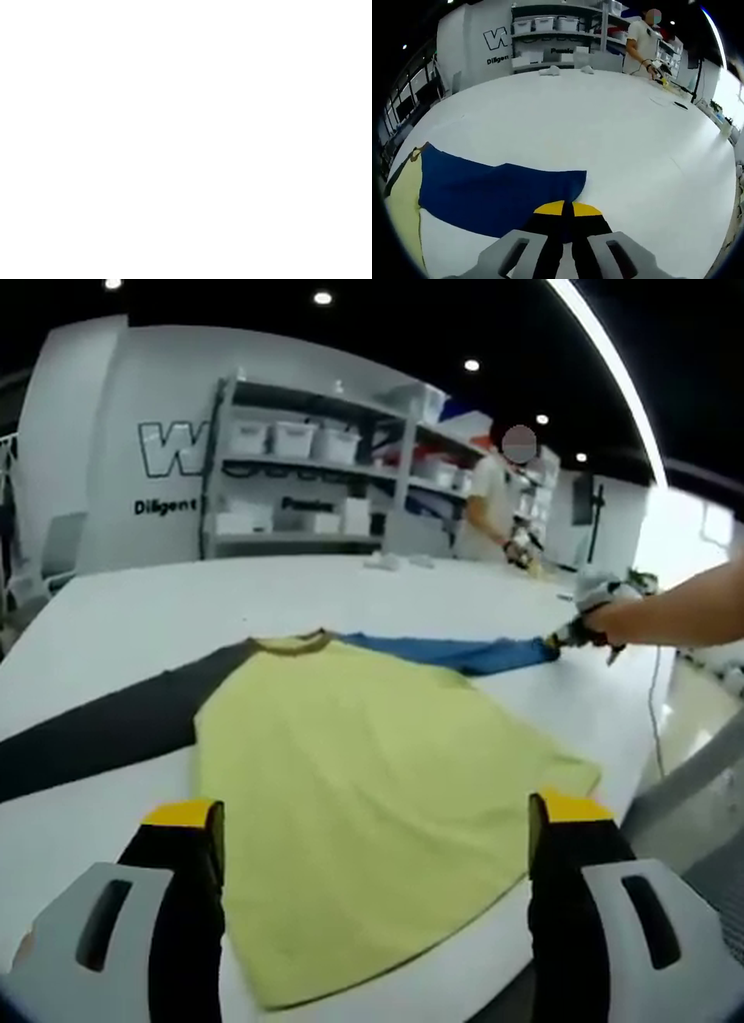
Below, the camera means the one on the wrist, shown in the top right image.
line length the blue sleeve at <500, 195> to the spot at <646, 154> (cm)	23.1
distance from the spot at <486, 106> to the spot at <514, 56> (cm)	222.7
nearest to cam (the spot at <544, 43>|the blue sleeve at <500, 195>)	blue sleeve at <500, 195>
